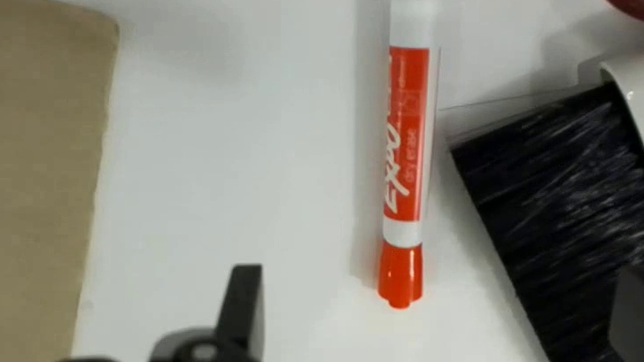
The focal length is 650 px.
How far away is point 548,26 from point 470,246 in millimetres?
91

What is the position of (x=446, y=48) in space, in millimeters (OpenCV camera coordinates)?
(45, -49, 243)

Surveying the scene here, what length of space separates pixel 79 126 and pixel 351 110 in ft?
0.326

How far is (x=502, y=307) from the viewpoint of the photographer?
28.3 centimetres

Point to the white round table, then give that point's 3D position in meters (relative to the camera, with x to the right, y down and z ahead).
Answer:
(239, 179), at (-0.032, -0.001, 0.249)

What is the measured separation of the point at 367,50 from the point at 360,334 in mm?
120

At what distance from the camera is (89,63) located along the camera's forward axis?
22.8 centimetres

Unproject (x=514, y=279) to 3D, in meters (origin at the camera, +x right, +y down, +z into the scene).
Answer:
(0.075, 0.039, 0.254)

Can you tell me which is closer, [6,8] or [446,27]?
[6,8]

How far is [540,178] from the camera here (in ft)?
0.793

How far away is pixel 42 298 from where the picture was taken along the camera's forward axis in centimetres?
25.3

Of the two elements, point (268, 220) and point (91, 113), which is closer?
point (91, 113)

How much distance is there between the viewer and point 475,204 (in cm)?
24.5

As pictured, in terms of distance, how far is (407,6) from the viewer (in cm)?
22.3

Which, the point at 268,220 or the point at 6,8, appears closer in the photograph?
the point at 6,8

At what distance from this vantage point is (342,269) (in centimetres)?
26.7

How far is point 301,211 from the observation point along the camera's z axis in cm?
25.6

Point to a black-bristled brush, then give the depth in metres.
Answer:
(566, 240), 0.250 metres

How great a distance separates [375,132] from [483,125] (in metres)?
0.042
